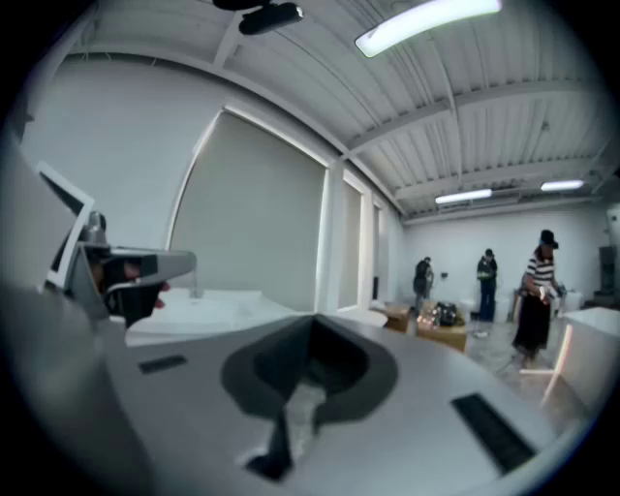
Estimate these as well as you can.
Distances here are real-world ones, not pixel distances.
Question: Tell me how far it is between the spot at pixel (424, 316) and the spot at pixel (443, 261).
Answer: 2.53 m

Question: Which one is deeper in the image, the spot at pixel (243, 272) or the spot at pixel (375, 263)?
Answer: the spot at pixel (375, 263)

Question: Find the distance between the spot at pixel (243, 272) and the spot at pixel (361, 153).
Answer: 2.36 m

Question: Is the spot at pixel (315, 293) in front of the spot at pixel (443, 261), as seen from the camera? (Y/N)
Answer: Y

